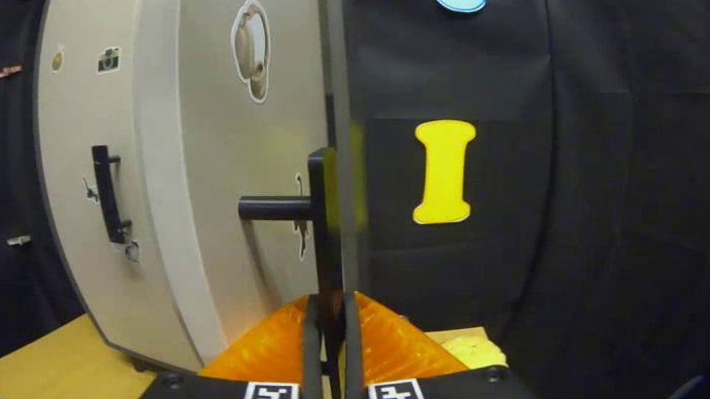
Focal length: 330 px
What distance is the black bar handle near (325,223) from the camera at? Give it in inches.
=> 4.1
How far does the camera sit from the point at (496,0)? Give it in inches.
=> 27.4
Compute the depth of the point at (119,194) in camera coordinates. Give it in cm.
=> 34.4
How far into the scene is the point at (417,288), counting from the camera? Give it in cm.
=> 90.7
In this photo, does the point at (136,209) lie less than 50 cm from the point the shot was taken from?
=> yes
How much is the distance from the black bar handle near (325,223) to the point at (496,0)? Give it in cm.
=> 96.7
